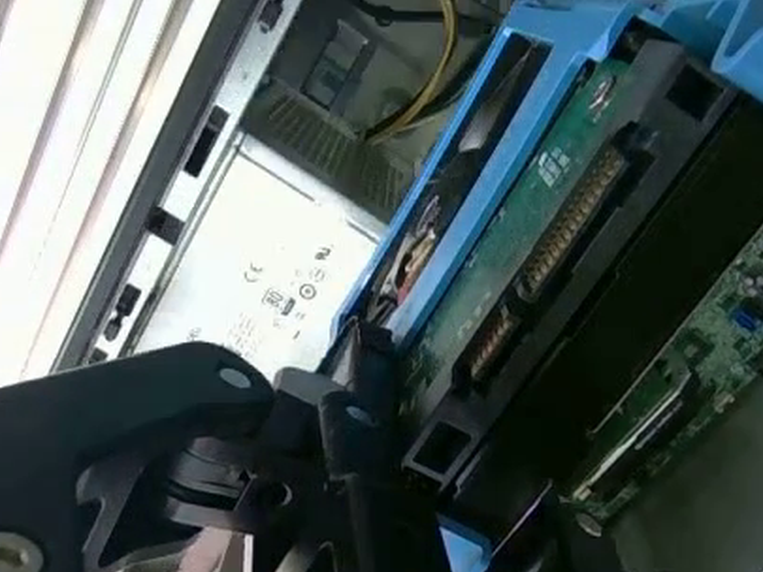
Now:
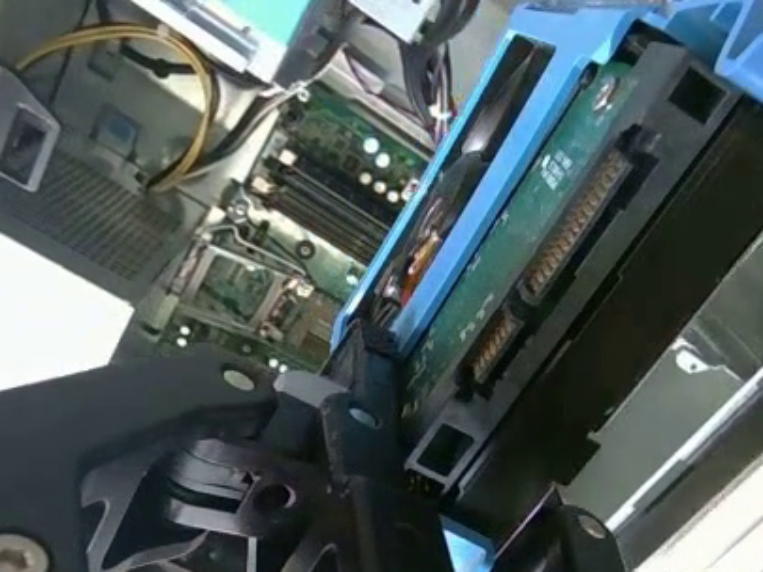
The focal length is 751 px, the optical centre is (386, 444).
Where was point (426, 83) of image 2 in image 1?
hidden
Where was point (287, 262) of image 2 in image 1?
hidden
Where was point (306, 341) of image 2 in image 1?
hidden
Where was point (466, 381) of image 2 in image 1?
moved
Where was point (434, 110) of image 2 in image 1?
hidden
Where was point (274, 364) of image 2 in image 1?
hidden
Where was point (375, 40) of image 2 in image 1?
out of view
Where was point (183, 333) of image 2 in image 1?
hidden
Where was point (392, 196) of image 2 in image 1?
hidden
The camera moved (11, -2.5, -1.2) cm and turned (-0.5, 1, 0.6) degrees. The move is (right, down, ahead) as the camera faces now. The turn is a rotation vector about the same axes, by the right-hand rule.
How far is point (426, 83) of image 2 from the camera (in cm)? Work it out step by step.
In image 1: hidden, so can't triangulate
Depth ≈ 33.8 cm
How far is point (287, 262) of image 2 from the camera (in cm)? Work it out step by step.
In image 1: hidden, so can't triangulate
Depth ≈ 43.6 cm
